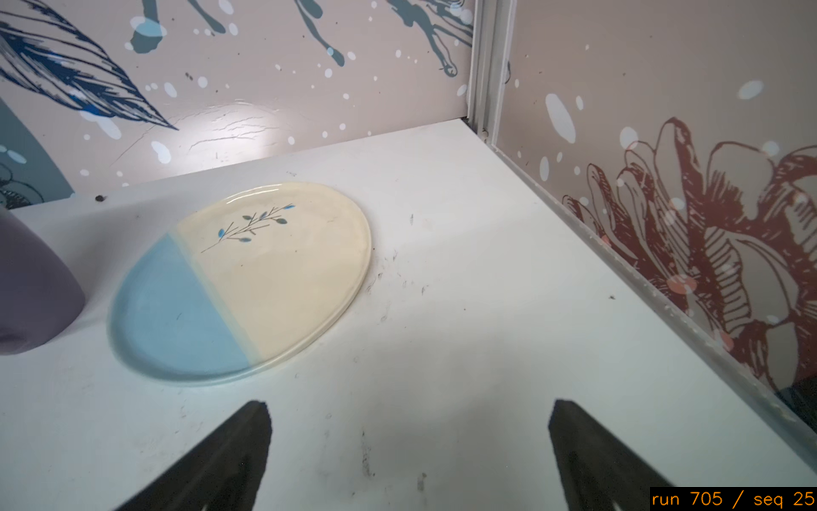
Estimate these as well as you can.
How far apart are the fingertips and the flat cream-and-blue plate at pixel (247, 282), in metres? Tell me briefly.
My estimate: 0.199 m.

